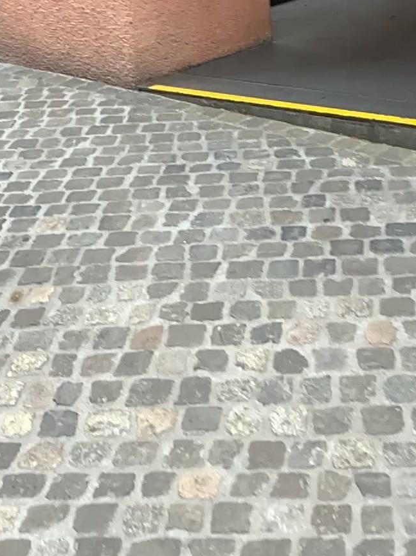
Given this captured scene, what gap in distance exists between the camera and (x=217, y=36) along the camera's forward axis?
4.72 metres

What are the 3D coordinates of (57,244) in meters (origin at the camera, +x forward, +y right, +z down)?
(3.24, -0.47, -0.11)

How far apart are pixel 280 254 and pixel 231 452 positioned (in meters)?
0.88

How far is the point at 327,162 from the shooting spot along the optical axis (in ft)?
11.6

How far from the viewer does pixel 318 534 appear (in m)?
2.05

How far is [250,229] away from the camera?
318 centimetres

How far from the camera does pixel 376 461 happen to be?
222 cm

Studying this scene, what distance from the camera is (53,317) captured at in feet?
9.46

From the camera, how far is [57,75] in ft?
15.4

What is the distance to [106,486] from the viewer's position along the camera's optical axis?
7.41ft

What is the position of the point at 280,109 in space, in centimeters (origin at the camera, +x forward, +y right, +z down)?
(395, 28, -65)

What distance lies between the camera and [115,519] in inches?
85.2

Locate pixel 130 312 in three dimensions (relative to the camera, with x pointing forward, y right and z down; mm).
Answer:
(2861, -214, 92)
